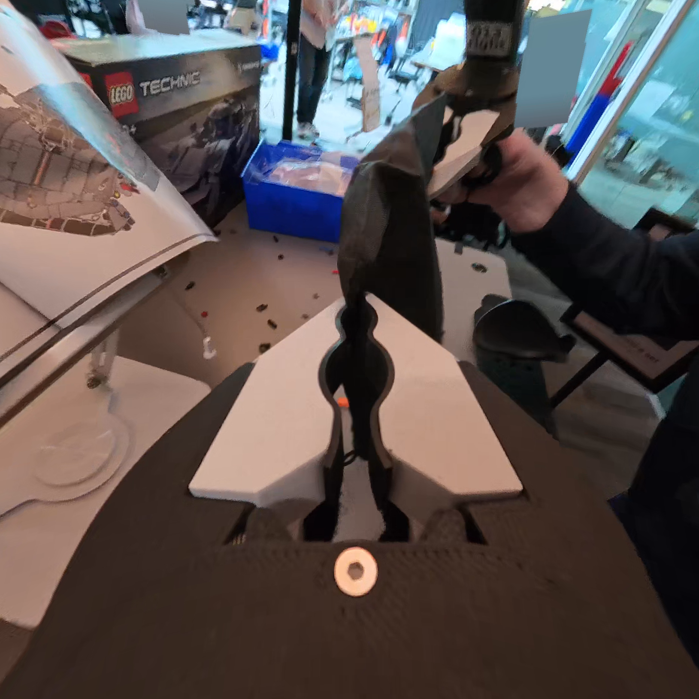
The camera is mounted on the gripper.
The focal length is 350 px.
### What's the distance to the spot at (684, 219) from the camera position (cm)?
Estimated at 58.9 cm.

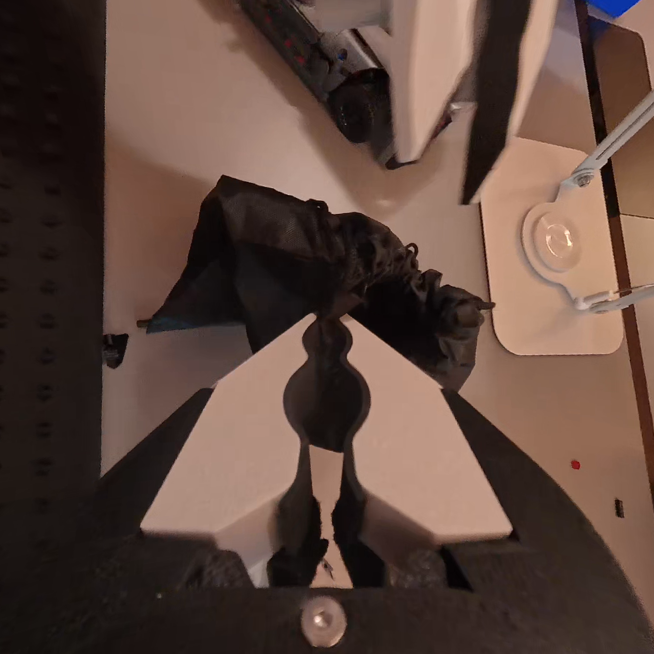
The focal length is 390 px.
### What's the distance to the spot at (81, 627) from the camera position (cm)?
Estimated at 4.9 cm.

